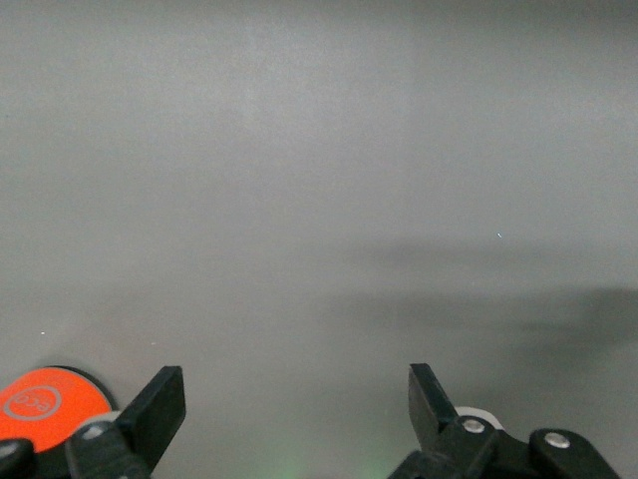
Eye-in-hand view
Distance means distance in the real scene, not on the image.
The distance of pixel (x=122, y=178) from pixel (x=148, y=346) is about 0.267 m.
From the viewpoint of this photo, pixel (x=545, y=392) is 0.591 m away.
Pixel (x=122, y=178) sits 0.554 m from the camera.
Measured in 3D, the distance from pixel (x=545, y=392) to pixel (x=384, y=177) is 0.417 m.
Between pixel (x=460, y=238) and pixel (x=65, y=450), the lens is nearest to pixel (x=65, y=450).
